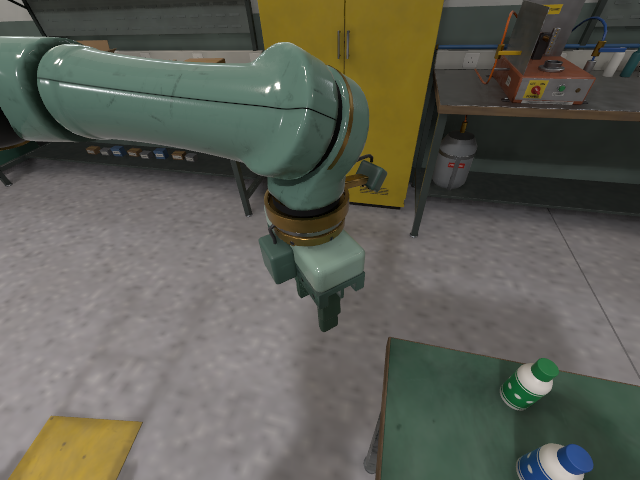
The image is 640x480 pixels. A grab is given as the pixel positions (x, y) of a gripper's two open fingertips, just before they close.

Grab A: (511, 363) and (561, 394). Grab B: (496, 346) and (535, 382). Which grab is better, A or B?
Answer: A

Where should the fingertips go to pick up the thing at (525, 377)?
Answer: [[513, 359], [557, 399]]

